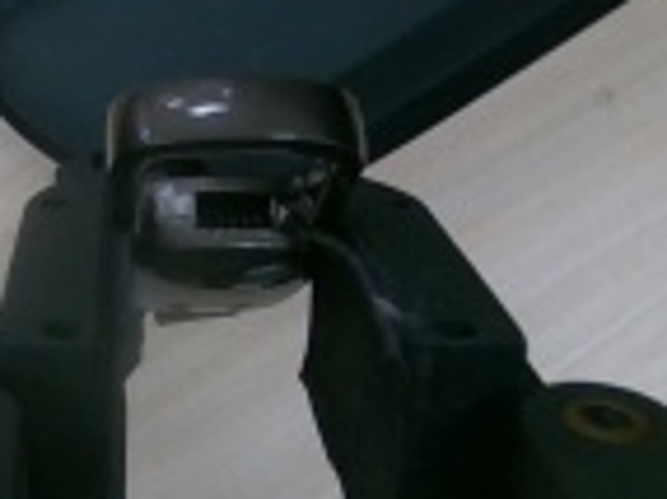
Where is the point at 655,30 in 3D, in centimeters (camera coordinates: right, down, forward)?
(9.2, -6.5, 31.8)

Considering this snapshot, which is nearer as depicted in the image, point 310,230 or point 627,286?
point 310,230

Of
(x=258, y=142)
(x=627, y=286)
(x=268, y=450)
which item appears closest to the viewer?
(x=258, y=142)

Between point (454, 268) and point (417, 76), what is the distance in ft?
0.682

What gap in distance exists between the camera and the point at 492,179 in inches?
12.30

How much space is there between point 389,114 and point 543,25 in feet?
0.166

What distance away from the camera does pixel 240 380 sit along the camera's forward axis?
0.991ft

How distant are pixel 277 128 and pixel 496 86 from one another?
0.208m

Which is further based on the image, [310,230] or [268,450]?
[268,450]

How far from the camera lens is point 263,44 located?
0.924 feet

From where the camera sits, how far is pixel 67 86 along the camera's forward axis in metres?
0.267

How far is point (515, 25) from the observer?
0.299m

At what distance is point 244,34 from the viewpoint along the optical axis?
0.279 metres

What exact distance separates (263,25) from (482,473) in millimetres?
214

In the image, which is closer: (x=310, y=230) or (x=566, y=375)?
(x=310, y=230)

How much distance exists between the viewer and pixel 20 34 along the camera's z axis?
26.0 cm

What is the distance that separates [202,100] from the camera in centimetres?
9.4

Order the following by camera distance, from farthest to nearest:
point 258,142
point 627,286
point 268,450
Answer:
point 627,286 → point 268,450 → point 258,142

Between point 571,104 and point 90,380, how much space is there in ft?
0.854

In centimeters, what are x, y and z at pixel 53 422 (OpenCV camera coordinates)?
(-2.1, 1.3, 7.5)

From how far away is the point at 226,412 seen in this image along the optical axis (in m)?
0.303

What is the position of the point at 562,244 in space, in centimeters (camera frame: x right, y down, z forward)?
(6.6, -0.2, 32.4)

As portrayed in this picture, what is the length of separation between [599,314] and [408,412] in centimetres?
26.2
